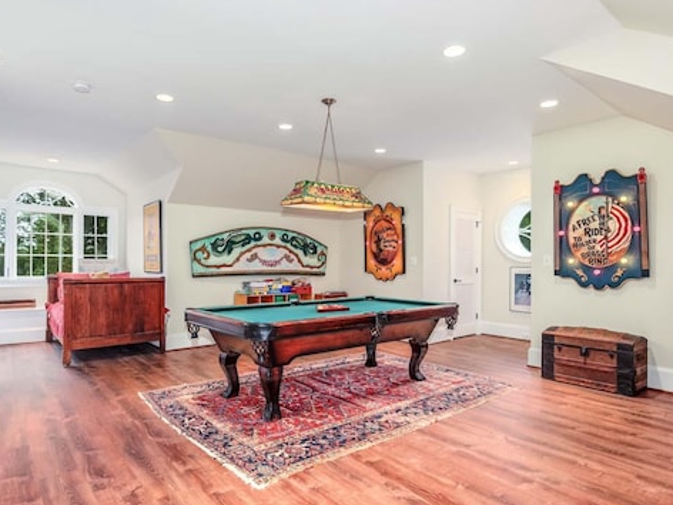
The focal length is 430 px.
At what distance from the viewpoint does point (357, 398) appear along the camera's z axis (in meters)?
3.69

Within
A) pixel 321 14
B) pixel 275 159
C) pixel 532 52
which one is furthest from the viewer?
pixel 275 159

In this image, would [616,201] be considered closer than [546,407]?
No

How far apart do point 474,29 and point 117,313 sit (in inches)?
193

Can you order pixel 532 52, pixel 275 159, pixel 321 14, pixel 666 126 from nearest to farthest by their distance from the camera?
pixel 321 14
pixel 532 52
pixel 666 126
pixel 275 159

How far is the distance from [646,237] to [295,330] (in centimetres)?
356

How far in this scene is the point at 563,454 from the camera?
105 inches

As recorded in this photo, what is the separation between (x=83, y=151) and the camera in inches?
232

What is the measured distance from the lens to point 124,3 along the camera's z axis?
253cm

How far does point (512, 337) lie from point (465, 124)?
3.68 meters

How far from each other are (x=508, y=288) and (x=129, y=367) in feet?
18.3

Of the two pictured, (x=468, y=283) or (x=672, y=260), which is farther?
(x=468, y=283)

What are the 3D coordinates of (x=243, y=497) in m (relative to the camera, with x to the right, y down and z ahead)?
(-0.48, 1.26, 2.15)

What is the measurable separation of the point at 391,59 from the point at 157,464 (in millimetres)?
3156

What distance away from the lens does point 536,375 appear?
454 cm

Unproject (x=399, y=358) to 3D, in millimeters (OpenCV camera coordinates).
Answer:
(774, 1311, 5246)

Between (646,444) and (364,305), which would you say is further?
(364,305)

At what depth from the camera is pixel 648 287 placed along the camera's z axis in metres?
4.25

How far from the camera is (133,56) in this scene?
318cm

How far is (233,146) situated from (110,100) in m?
1.70

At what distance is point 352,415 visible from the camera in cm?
328

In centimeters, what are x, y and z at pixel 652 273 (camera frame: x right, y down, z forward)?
(304, 21, 422)

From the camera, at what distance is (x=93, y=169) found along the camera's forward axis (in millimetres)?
6919
